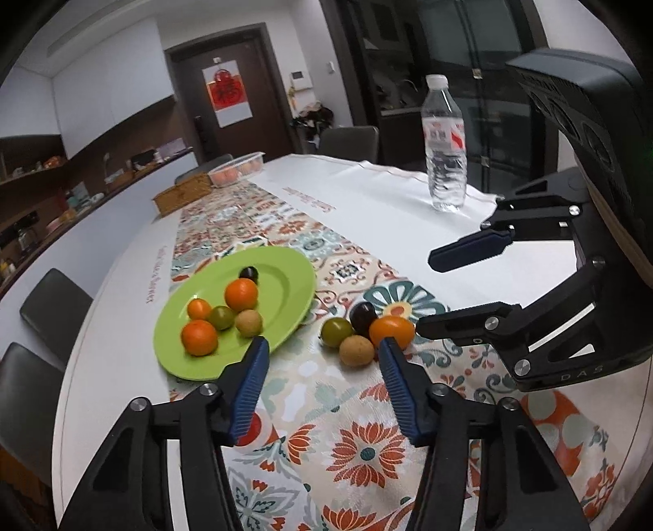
the spot at pixel (440, 165) depth from viewpoint (mm): 320
measured depth of the spot at pixel (537, 236) (mm): 102
the spot at pixel (349, 110) depth estimate (mm): 1670
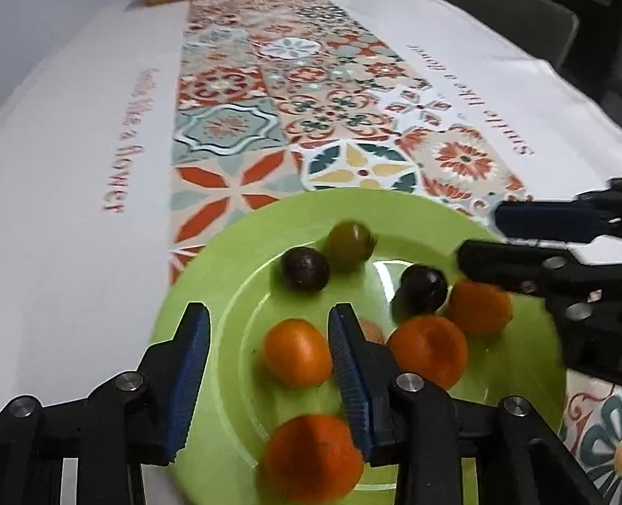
the spot at pixel (257, 472) depth from viewpoint (mm): 139
measured depth of the spot at pixel (198, 332) (mm): 105
the spot at pixel (147, 23) depth estimate (mm): 558
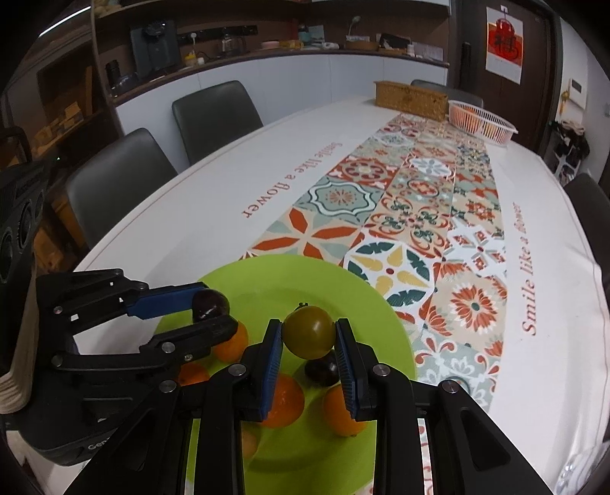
the spot at pixel (237, 272) depth from viewpoint (mm): 211
measured depth of the spot at pixel (132, 208) (mm): 584
the spot at pixel (175, 275) depth estimate (mm): 242
